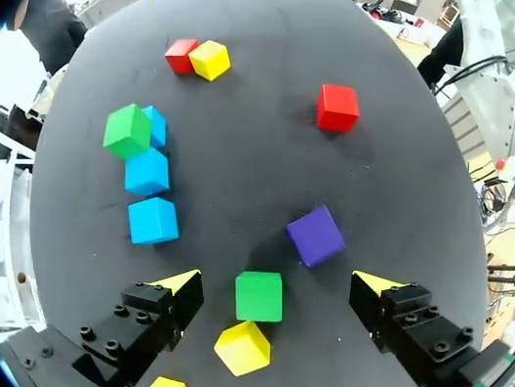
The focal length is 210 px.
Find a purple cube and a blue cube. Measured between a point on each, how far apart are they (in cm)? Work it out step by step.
Purple cube: at (317, 237), depth ≈ 12.9 cm
Blue cube: at (152, 216), depth ≈ 13.0 cm
Gap across the image ≈ 11.7 cm
Depth gap = 13.0 - 12.9 = 0.1 cm
Straight-line distance = √(gap across the image² + depth gap²) = √(11.7² + 0.1²) = 11.7 cm
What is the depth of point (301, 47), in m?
0.201
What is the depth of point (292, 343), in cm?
14.0
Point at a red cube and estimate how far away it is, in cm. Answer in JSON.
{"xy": [338, 110], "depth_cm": 14.8}
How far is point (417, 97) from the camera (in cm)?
19.1
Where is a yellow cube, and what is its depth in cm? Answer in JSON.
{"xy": [209, 58], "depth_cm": 16.0}
